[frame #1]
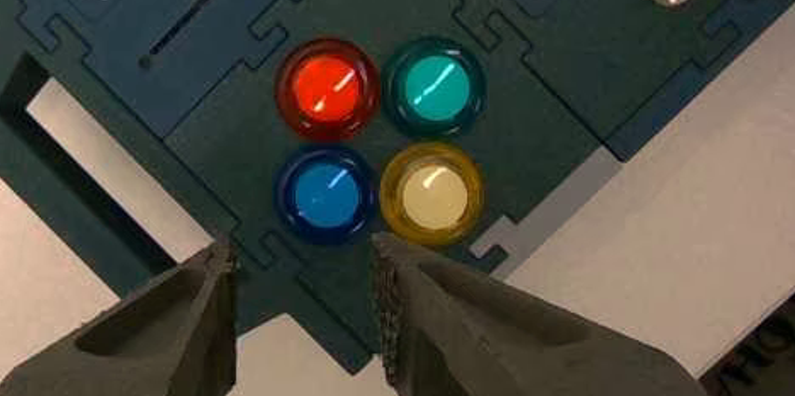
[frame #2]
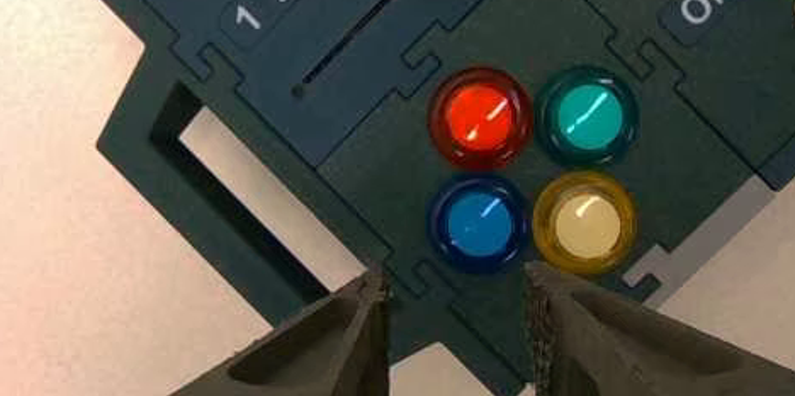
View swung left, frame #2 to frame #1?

no

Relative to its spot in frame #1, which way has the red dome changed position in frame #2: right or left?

right

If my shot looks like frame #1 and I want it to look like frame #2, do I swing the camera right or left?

left

